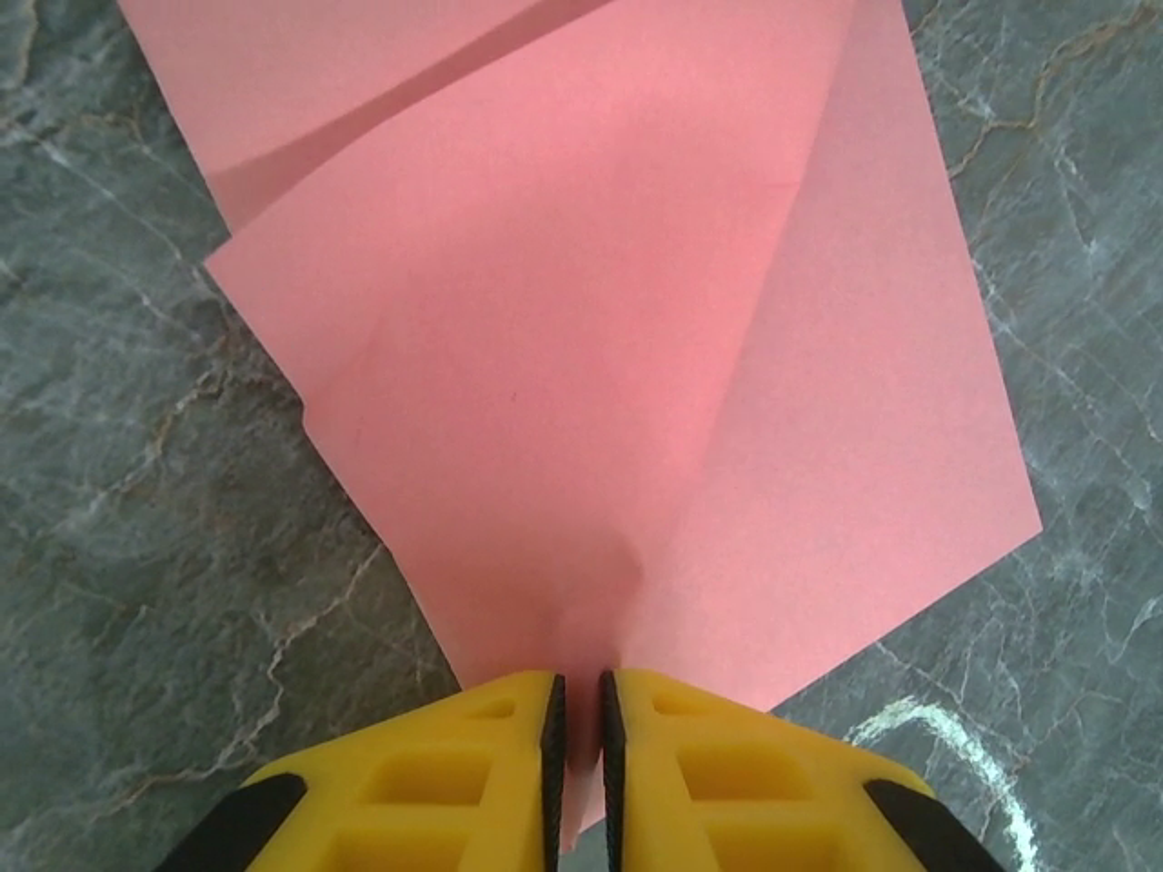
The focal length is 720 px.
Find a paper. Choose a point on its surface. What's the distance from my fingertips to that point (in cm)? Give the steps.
Where the fingertips would meet: at (581, 702), depth ≈ 9.4 cm
Paper: at (624, 322), depth ≈ 9.0 cm
Ahead = object depth - fingertip depth = 9.0 - 9.4 = -0.4 cm
Right of the fingertips ≈ 0.5 cm
Down from the fingertips ≈ -4.9 cm
Total distance = √(ahead² + right² + down²) = √((-0.4)² + 0.5² + (-4.9)²) = 4.9 cm
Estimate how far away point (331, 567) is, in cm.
8.4
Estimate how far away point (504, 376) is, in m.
0.086
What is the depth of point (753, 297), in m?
0.096
